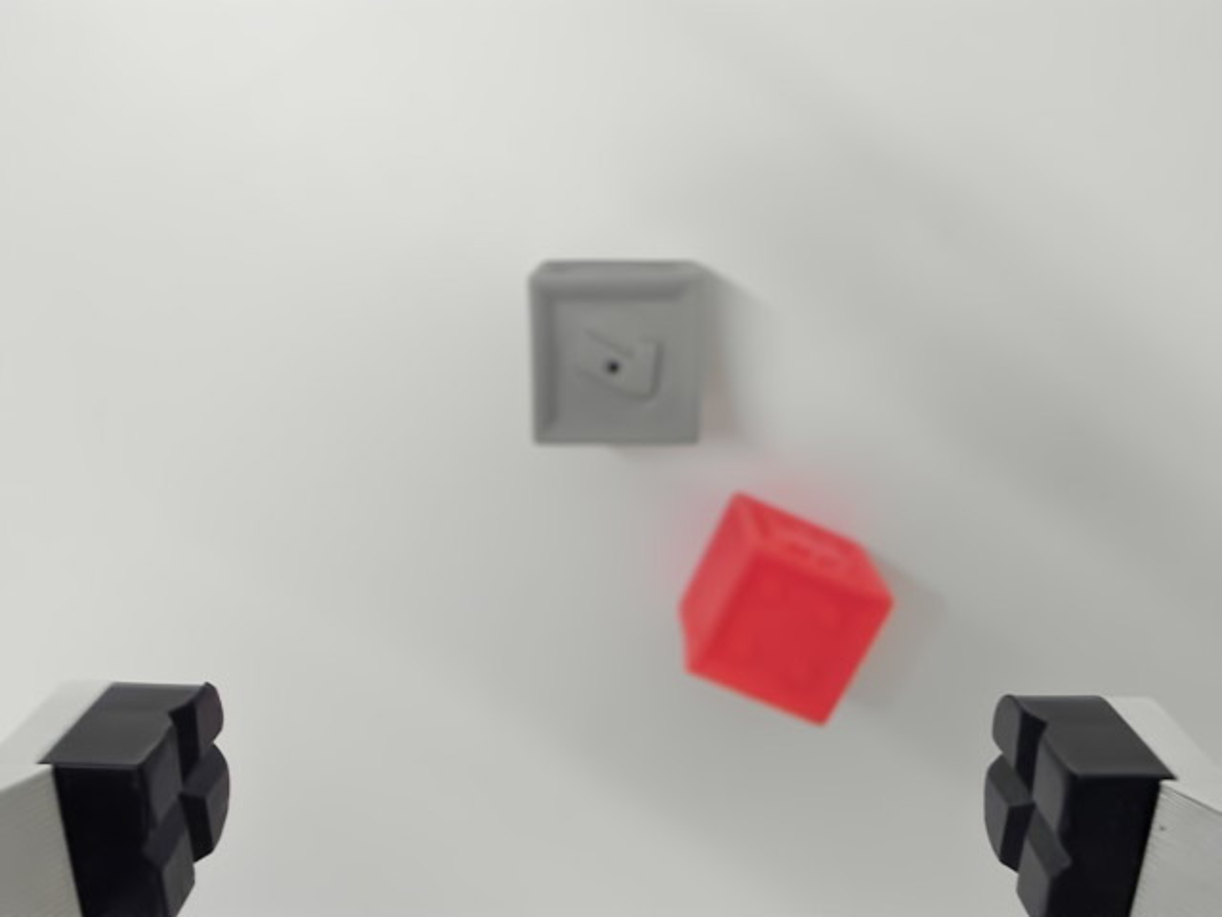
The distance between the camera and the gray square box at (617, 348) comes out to 30.6 centimeters.
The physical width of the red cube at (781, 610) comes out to 7.0 centimeters.
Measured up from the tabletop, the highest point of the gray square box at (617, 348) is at 5.4 centimeters.
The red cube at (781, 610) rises 5.4 centimeters from the tabletop.
